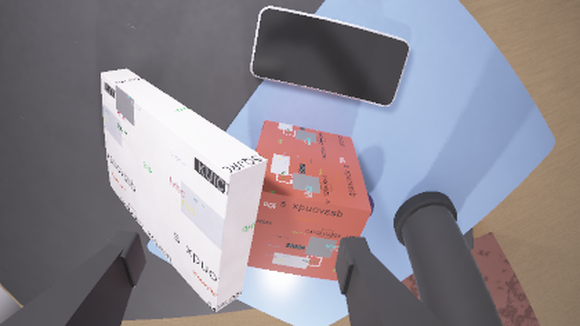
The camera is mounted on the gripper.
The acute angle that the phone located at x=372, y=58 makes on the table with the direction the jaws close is 10 deg.
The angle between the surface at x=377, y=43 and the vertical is 90 deg.
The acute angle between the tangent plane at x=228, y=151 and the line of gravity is 0 deg.
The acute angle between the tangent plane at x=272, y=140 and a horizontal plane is 90 deg.
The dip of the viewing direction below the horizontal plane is 59 deg.
